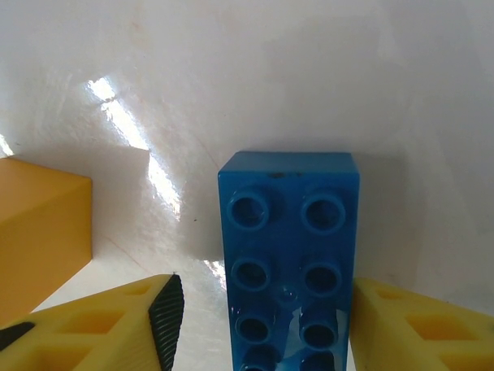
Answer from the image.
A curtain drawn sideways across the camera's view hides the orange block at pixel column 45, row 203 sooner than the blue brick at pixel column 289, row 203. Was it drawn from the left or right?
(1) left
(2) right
1
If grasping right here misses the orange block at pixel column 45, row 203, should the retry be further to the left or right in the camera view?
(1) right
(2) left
2
